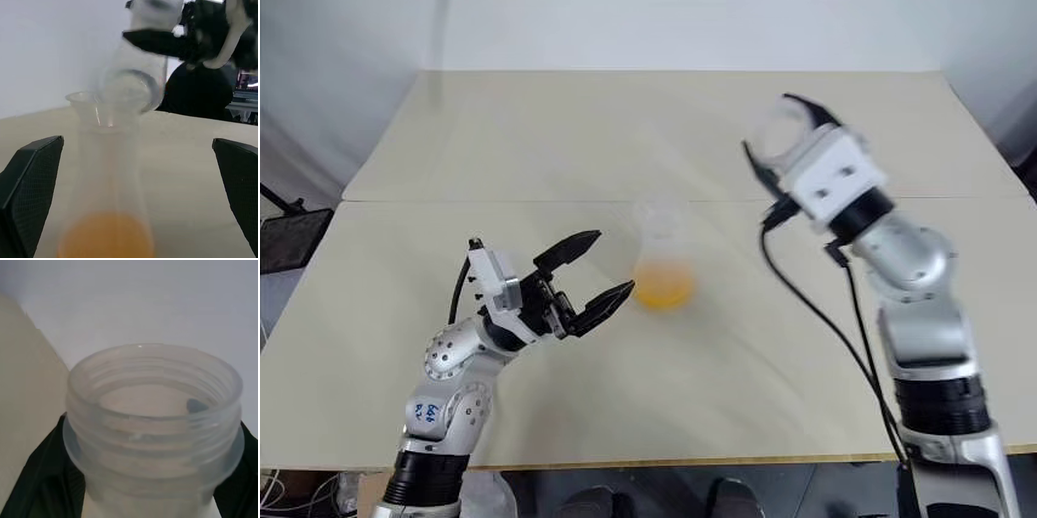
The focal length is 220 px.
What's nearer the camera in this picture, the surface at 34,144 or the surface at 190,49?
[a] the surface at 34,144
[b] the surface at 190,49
a
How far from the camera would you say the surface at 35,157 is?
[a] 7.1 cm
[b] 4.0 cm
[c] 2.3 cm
a
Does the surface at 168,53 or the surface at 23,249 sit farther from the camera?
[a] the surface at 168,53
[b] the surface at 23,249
a
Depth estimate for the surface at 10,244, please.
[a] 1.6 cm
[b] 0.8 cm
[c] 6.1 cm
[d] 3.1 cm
c
